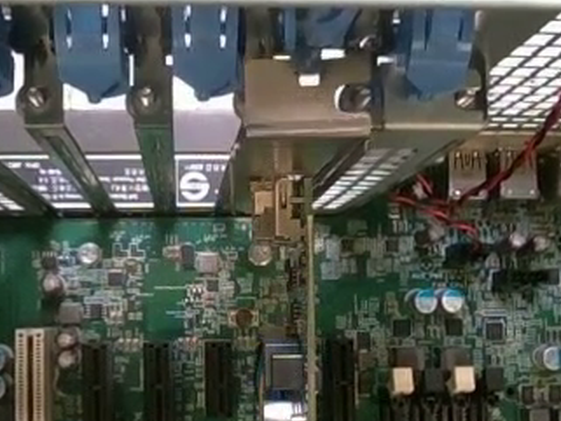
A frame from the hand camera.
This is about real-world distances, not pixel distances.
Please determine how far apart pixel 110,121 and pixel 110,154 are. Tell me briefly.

Roughly 1.0 inches.

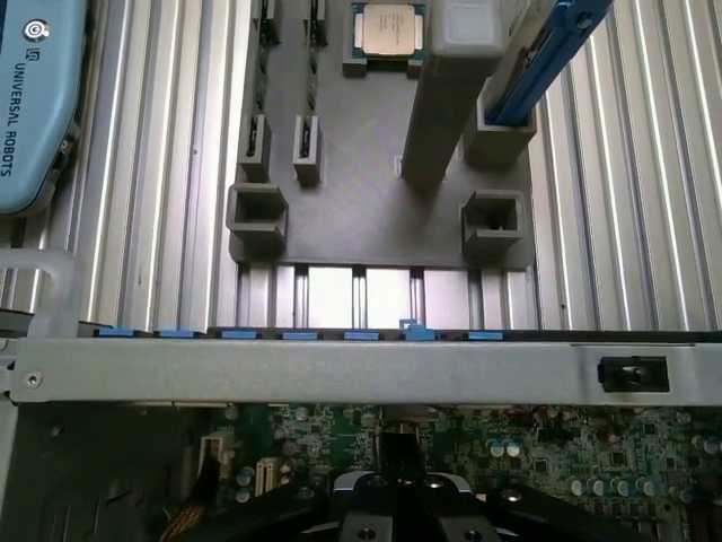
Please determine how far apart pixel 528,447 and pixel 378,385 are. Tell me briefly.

Roughly 7.2 inches.

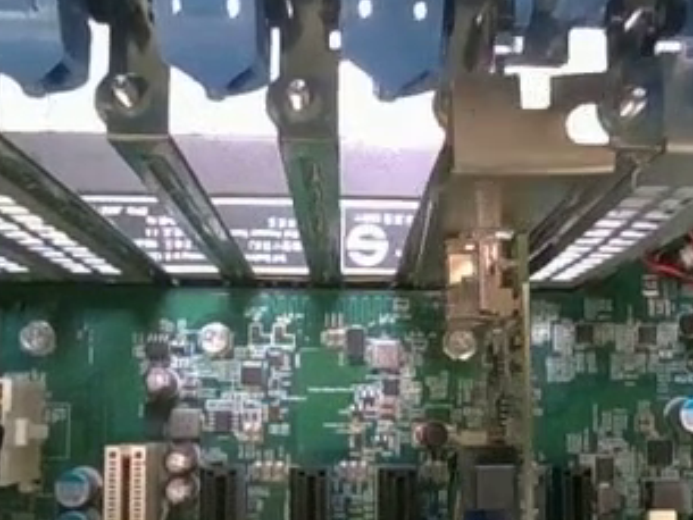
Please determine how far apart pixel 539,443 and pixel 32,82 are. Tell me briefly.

Roughly 5.8 inches.

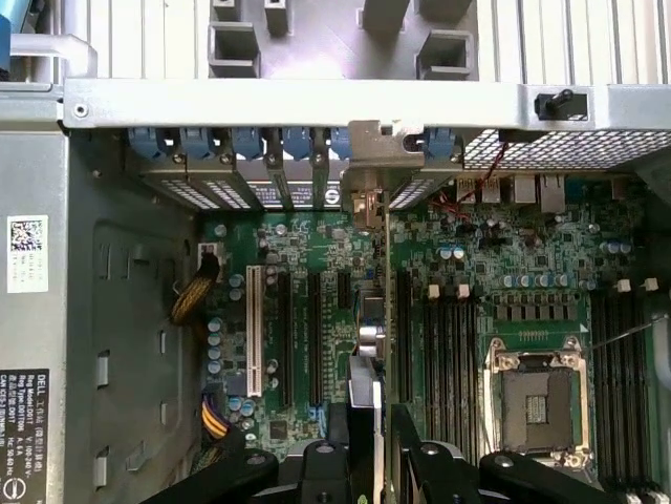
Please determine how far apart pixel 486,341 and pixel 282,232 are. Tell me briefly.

Roughly 6.4 inches.

